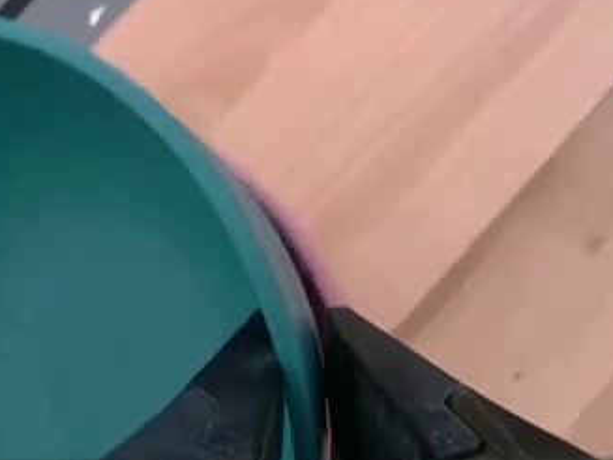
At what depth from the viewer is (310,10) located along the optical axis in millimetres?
271

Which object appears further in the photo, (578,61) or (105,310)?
(578,61)

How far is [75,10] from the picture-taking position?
1.49 m

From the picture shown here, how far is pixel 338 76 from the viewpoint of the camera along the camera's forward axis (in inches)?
10.26

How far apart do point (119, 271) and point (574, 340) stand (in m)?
0.29

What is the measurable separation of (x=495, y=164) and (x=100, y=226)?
0.521 feet

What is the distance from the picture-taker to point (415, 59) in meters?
0.26

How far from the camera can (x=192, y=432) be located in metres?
0.06

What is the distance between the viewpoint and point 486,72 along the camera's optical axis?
0.25 metres

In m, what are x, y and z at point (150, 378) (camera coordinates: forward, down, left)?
(0.147, 0.037, 0.039)

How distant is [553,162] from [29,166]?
327mm

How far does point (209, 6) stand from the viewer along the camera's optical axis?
27.9 centimetres

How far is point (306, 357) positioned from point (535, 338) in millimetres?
303

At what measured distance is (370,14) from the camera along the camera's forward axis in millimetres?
266

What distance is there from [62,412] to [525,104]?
0.20 m

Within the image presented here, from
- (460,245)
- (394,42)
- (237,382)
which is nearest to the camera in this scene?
(237,382)

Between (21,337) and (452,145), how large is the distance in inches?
6.79

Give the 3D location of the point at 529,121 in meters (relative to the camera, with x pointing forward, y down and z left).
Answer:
(0.245, -0.042, -0.086)

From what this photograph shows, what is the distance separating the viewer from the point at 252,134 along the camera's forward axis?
25.9 cm

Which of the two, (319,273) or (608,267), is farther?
(608,267)

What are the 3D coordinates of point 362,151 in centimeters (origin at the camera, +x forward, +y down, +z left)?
(25.0, -3.2, -2.2)

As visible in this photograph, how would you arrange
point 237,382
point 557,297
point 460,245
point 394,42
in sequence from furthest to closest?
point 557,297
point 394,42
point 460,245
point 237,382

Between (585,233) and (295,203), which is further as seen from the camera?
(585,233)
